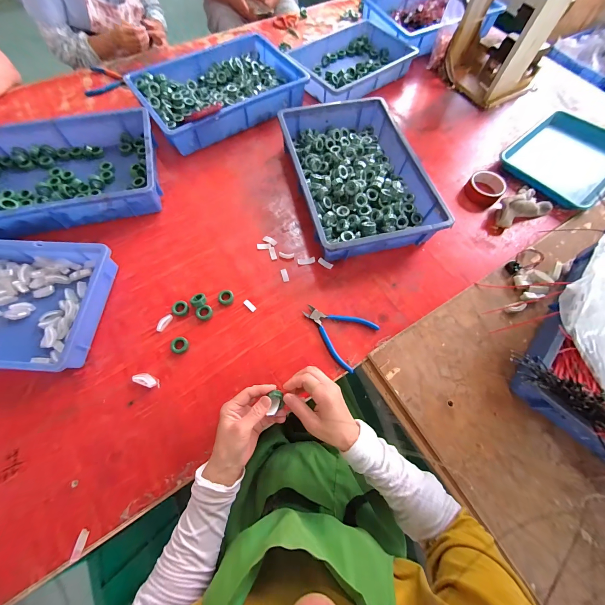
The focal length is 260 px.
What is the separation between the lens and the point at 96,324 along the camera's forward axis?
0.503 metres

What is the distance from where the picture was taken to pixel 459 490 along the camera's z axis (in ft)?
1.402

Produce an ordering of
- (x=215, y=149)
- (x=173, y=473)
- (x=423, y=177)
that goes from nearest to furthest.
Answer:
(x=173, y=473) < (x=423, y=177) < (x=215, y=149)

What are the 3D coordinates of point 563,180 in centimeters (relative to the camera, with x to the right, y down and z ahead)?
(74.9, -34.9, 74.8)

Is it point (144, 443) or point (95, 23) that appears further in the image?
point (95, 23)

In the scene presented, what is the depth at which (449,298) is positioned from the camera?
55.8 centimetres

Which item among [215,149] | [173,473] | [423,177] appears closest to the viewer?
[173,473]

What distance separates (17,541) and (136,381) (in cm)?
26.3

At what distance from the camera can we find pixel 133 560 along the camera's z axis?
1.979 ft

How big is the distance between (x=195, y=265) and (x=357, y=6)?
1259 mm

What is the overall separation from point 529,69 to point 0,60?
1.605m

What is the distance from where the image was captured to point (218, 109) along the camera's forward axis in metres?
0.657

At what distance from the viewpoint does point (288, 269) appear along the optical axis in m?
0.572

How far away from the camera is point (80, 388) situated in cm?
46.5

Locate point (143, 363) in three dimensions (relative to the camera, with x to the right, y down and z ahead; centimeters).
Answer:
(-29.6, 11.4, 48.5)

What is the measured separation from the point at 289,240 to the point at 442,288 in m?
0.358

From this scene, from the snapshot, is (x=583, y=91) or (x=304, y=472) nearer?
(x=304, y=472)

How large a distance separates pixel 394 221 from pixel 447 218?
10.7 centimetres

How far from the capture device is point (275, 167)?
0.695 metres

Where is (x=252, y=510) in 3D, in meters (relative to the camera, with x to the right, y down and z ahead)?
(-0.084, 0.348, 0.436)

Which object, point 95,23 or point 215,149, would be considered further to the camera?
point 95,23

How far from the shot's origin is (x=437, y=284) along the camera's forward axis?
576 millimetres

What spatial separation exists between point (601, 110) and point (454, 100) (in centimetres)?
47.5
